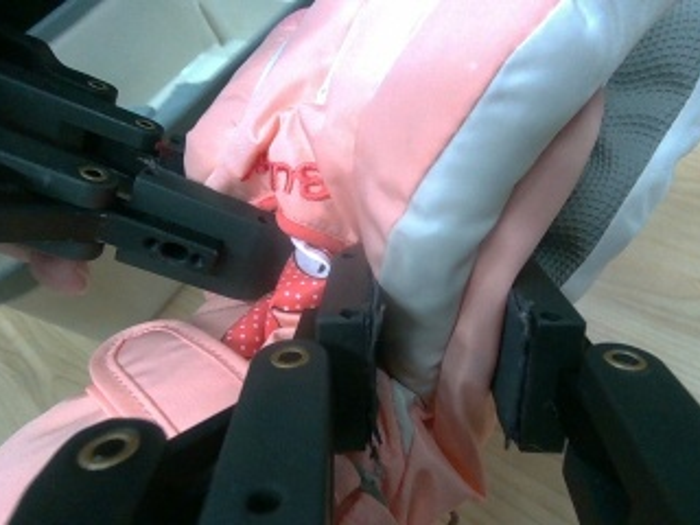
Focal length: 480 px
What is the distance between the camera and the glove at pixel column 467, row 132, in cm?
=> 6.4
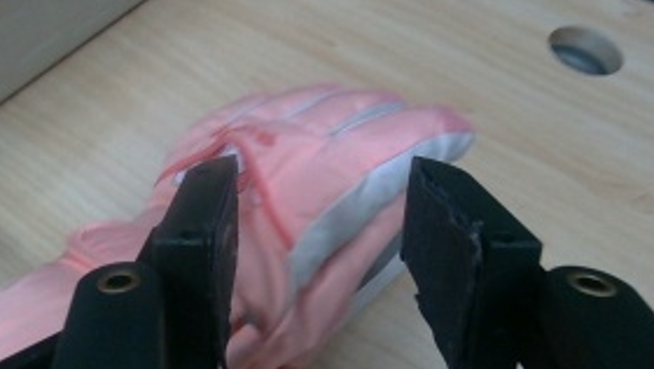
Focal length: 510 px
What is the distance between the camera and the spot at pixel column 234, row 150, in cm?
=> 18.2
